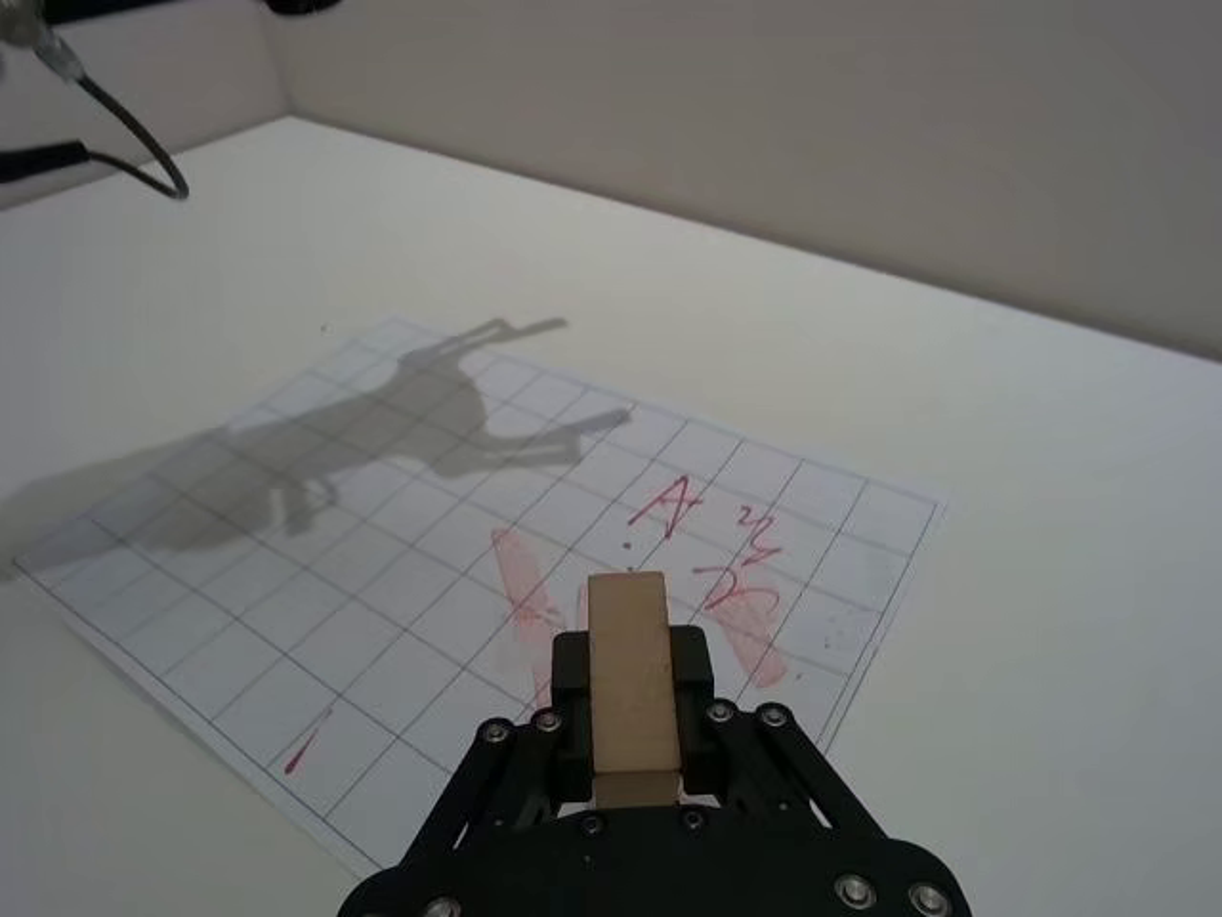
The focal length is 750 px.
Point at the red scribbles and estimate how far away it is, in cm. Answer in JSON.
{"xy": [680, 507], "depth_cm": 27.3}
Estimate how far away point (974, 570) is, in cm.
24.9
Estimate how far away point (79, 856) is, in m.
0.194
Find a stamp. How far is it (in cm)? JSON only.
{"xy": [629, 669], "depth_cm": 15.3}
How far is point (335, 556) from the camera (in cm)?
26.5
